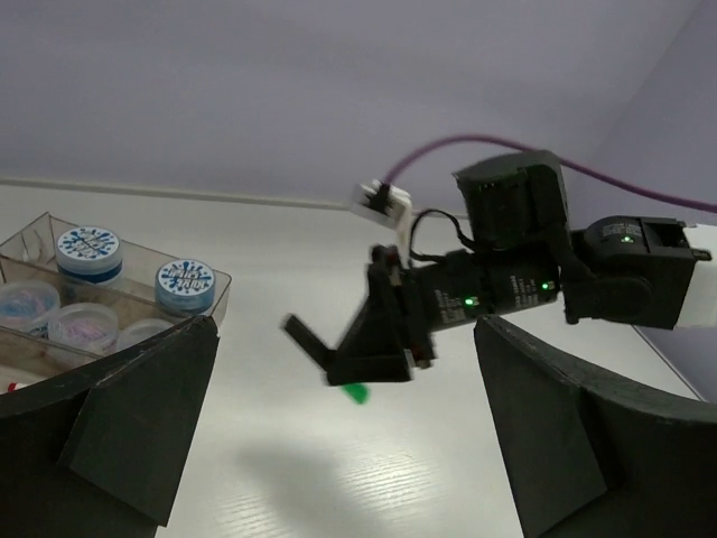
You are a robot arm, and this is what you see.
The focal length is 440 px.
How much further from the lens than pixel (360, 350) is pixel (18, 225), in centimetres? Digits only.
19.1
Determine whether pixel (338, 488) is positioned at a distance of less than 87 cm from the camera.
Yes.
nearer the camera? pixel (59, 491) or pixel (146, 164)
pixel (59, 491)
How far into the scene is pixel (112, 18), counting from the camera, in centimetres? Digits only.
55.2
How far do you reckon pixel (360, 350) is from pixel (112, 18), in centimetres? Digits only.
53.4
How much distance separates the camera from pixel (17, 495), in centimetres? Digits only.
6.7
